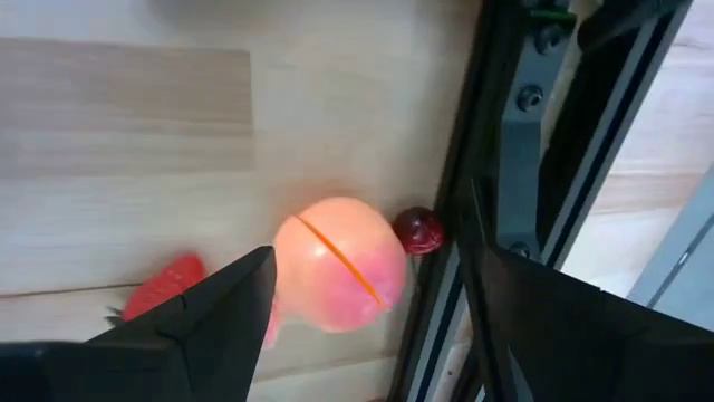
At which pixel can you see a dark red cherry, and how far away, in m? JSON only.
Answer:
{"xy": [418, 228], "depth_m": 0.158}

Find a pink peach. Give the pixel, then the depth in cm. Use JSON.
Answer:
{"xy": [339, 266], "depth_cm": 13.0}

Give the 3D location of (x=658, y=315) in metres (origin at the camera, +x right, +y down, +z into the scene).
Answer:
(0.056, 0.021, 0.066)

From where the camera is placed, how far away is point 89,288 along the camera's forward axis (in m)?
0.148

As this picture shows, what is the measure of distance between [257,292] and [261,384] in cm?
15.3

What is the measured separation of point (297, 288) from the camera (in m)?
0.133

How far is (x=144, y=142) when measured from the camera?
0.124 meters

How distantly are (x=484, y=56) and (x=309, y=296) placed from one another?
10.8 centimetres

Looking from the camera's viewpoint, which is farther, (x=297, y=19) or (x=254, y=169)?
(x=254, y=169)

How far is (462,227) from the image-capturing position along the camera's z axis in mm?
152

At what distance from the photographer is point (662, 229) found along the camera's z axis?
238 millimetres

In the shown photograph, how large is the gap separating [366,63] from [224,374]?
10.7 centimetres

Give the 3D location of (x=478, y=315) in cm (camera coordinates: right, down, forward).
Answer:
(4.8, 4.6, 14.3)

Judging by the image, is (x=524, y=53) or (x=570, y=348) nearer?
(x=570, y=348)

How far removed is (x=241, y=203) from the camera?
0.480 feet

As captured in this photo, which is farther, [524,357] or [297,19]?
[297,19]

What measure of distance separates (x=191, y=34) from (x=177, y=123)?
0.030 metres

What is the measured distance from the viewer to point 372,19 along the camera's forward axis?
0.124 metres

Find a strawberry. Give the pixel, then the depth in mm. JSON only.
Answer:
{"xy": [167, 287], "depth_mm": 144}

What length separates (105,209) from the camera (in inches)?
5.22

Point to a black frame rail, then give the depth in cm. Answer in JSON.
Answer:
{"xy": [524, 145], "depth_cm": 13.0}
